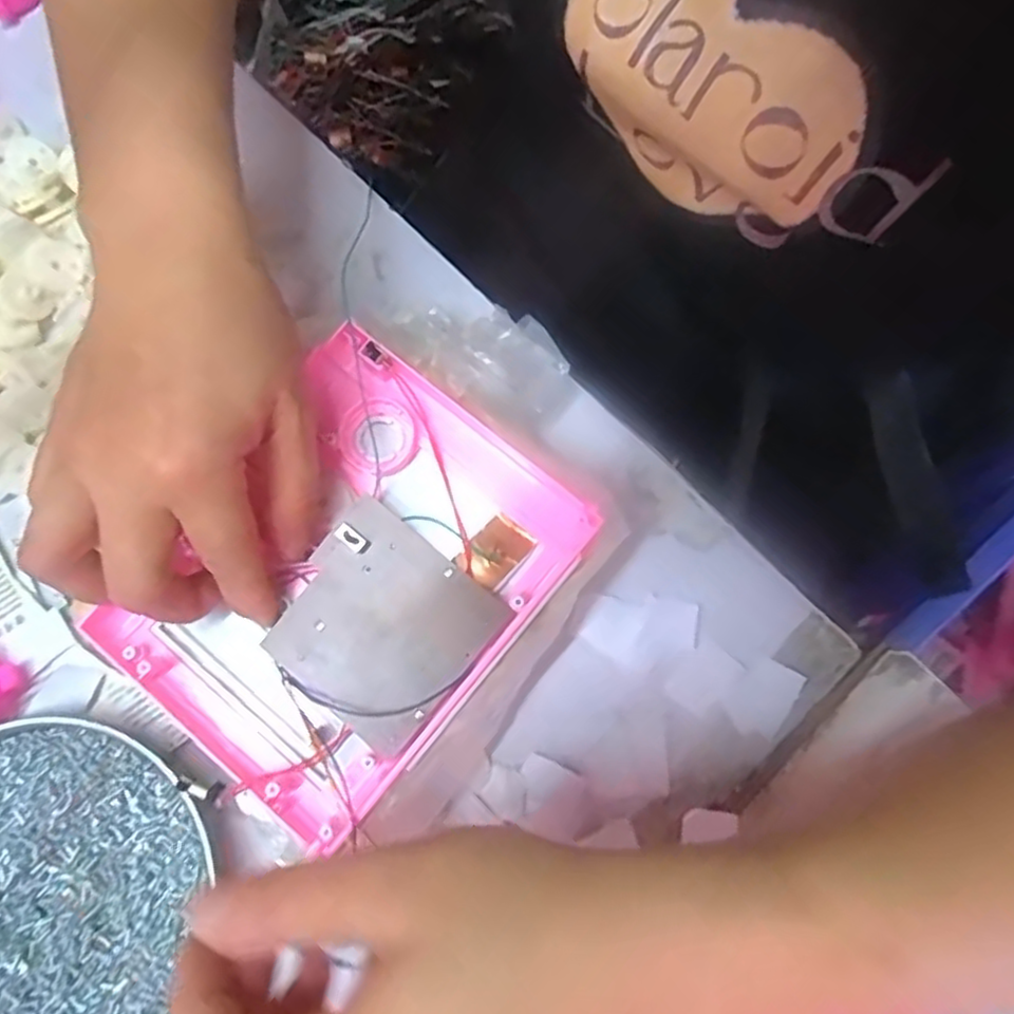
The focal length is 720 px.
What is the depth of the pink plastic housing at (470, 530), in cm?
28.4
